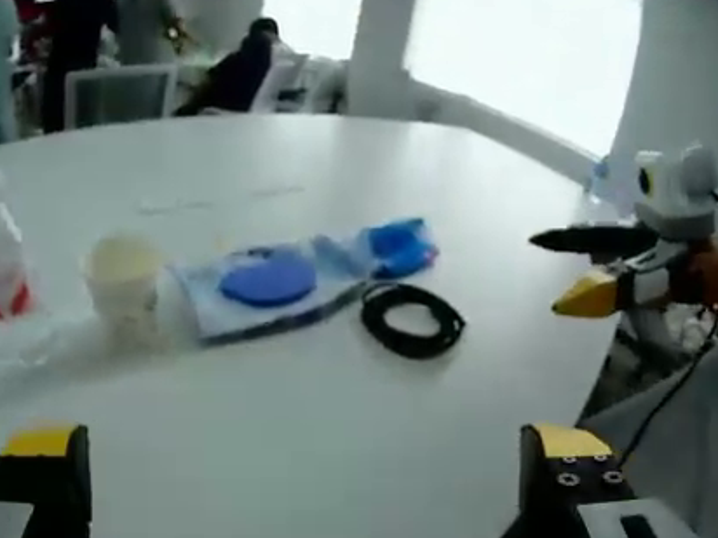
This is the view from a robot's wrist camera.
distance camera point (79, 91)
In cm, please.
86.9 cm
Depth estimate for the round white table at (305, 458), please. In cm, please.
24.1 cm
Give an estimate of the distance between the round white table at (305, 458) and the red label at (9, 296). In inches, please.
9.9 in
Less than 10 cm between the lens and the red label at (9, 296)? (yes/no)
no
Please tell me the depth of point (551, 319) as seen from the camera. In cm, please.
48.3 cm
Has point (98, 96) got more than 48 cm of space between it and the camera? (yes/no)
yes
